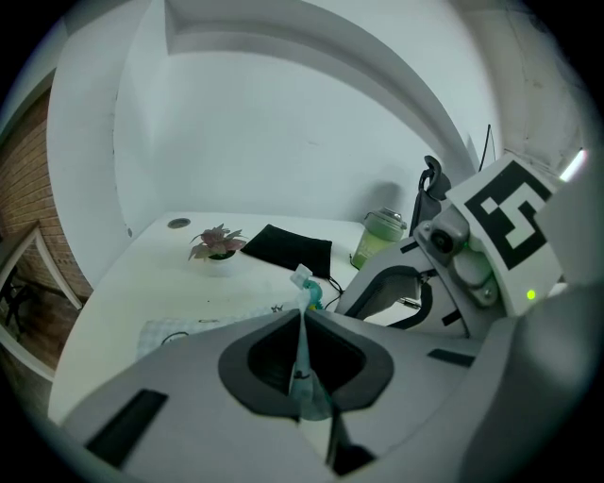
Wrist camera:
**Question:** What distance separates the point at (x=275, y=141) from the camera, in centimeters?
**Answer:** 44.2 cm

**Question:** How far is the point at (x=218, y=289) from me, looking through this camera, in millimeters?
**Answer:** 206 mm

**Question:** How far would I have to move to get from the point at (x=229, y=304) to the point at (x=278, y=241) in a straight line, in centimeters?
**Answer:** 19.9 cm

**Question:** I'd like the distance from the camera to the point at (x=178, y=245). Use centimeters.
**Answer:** 26.8 cm

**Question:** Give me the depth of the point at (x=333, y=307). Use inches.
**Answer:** 8.8 in

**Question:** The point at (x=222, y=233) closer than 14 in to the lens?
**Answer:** Yes

